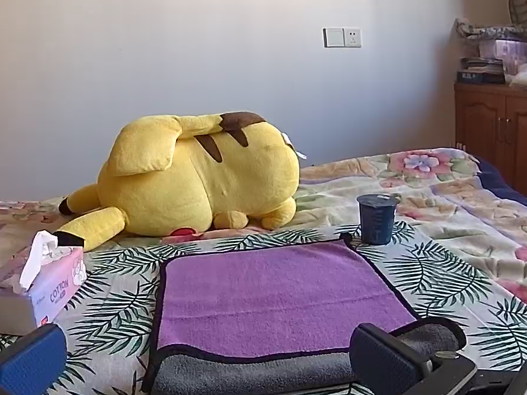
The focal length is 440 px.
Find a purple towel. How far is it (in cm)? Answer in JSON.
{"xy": [261, 311], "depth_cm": 47.4}
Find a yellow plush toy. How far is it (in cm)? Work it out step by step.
Location: (224, 172)
Edges: (170, 115), (183, 228)
Size in the image = sqrt((183 - 170)**2 + (228 - 115)**2) = 114 px
Real size ~ 20.8 cm
Distance from the camera = focal length * real size / size in the image = 440 * 20.8 / 114 = 80.3 cm
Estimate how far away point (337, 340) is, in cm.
40.6
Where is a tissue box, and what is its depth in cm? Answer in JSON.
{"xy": [4, 311], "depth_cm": 44.6}
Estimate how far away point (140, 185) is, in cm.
74.8
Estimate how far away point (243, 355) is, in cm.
40.1
